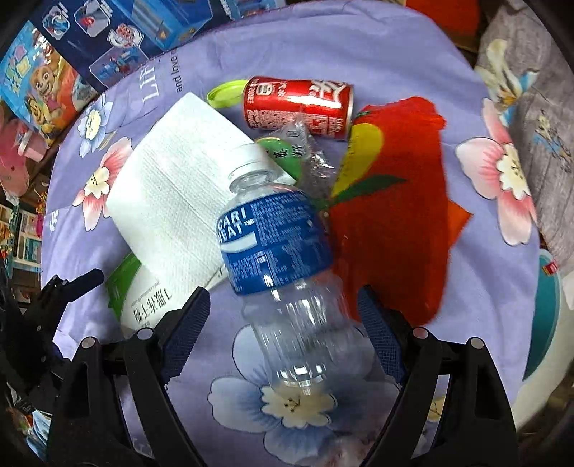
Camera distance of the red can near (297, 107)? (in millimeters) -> It's roughly 153 mm from the lens.
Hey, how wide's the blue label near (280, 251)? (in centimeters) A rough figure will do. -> Just about 6 cm.
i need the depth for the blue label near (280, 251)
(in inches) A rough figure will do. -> Depth: 4 in.
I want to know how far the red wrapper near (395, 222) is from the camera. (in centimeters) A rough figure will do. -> About 11 cm.
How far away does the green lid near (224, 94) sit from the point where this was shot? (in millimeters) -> Maybe 219 mm.
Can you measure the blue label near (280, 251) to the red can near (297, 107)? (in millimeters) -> I'd say 117 mm.
